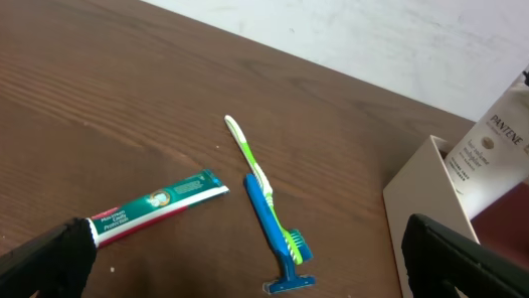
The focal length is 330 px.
<question>From the wrist camera's view, on which side of the gripper, right or left, could another object sit without sharing the toothpaste tube at pixel (125, 218)'s side?</question>
<answer>right</answer>
<question>If this photo were mirrored left-to-right, would the white Pantene tube at pixel (510, 145) then appear to the left of the toothpaste tube at pixel (125, 218)?</question>
<answer>yes</answer>
<question>If someone said the camera shows the white Pantene tube at pixel (510, 145) on the gripper's right, would you agree or disagree?</question>
<answer>agree</answer>
